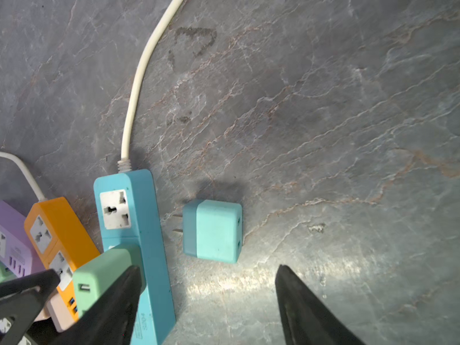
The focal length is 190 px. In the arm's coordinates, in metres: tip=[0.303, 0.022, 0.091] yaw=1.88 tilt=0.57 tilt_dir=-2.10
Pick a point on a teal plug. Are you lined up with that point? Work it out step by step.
Teal plug: pixel (215, 231)
Going straight down, the gripper lands at: (234, 234)
Gap right in the picture ≈ -0.015 m
Gap up in the picture ≈ -0.001 m
Picture right, in the arm's axes = (cos(yaw), sin(yaw)) = (cos(1.88), sin(1.88)) = (-0.304, 0.953)
Picture up, in the arm's axes = (-sin(yaw), cos(yaw)) = (-0.953, -0.304)
Move = gap right × picture right + gap up × picture up = -0.015 × (-0.304, 0.953) + (-0.001) × (-0.953, -0.304) = (0.006, -0.014) m
Target = tip + move = (0.303, 0.022) + (0.006, -0.014) = (0.309, 0.008) m
Distance to move = √(0.006² + (-0.014)²) = 0.015 m
Lined up (within 0.02 m)? 0.015 < 0.02, so yes
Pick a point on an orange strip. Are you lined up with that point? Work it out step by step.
Orange strip: pixel (60, 227)
Going straight down, the gripper lands at: (234, 234)
Gap right in the picture ≈ -0.211 m
Gap up in the picture ≈ -0.024 m, ignoring height (the point only appears above the landing spot because of the viewpoint)
Picture right, in the arm's axes = (cos(yaw), sin(yaw)) = (cos(1.88), sin(1.88)) = (-0.304, 0.953)
Picture up, in the arm's axes = (-sin(yaw), cos(yaw)) = (-0.953, -0.304)
Move = gap right × picture right + gap up × picture up = -0.211 × (-0.304, 0.953) + (-0.024) × (-0.953, -0.304) = (0.087, -0.194) m
Target = tip + move = (0.303, 0.022) + (0.087, -0.194) = (0.390, -0.172) m
Distance to move = √(0.087² + (-0.194)²) = 0.213 m
Lined up (within 0.02 m)? 0.213 ≥ 0.02, so no
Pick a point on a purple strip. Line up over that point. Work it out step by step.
Purple strip: pixel (3, 227)
Going straight down, the gripper lands at: (234, 234)
Gap right in the picture ≈ -0.324 m
Gap up in the picture ≈ -0.036 m, ignoring height (the point only appears above the landing spot because of the viewpoint)
Picture right, in the arm's axes = (cos(yaw), sin(yaw)) = (cos(1.88), sin(1.88)) = (-0.304, 0.953)
Picture up, in the arm's axes = (-sin(yaw), cos(yaw)) = (-0.953, -0.304)
Move = gap right × picture right + gap up × picture up = -0.324 × (-0.304, 0.953) + (-0.036) × (-0.953, -0.304) = (0.133, -0.298) m
Target = tip + move = (0.303, 0.022) + (0.133, -0.298) = (0.436, -0.276) m
Distance to move = √(0.133² + (-0.298)²) = 0.326 m
Lined up before moving (within 0.02 m)? 0.326 ≥ 0.02, so no
